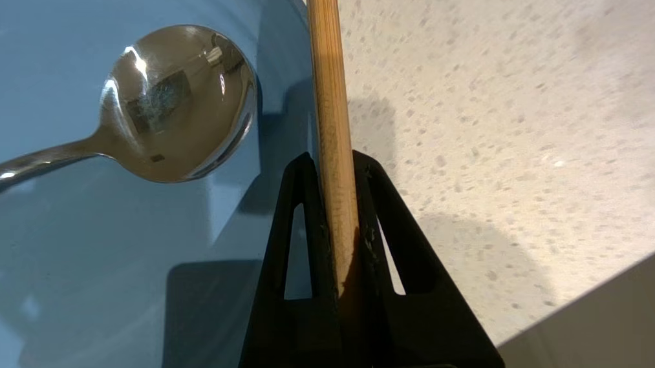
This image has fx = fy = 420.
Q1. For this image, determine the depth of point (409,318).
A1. 0.081 metres.

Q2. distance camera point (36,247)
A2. 0.149 metres.

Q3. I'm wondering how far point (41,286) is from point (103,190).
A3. 0.041 metres.

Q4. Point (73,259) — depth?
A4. 0.152 metres.

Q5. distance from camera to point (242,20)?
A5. 0.166 metres.

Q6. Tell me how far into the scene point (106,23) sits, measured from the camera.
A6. 0.166 metres.

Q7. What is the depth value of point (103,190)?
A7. 0.160 metres.

